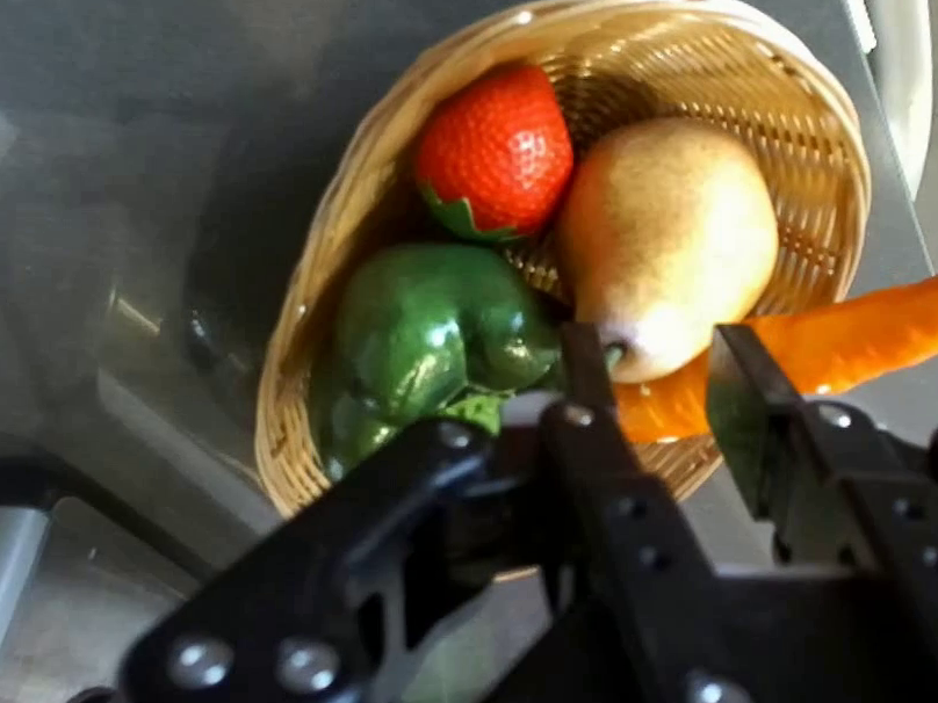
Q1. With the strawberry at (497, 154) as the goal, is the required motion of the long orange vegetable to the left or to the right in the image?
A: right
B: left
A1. B

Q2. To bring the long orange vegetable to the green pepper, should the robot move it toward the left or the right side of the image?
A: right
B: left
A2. B

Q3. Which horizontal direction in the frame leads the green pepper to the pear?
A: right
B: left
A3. A

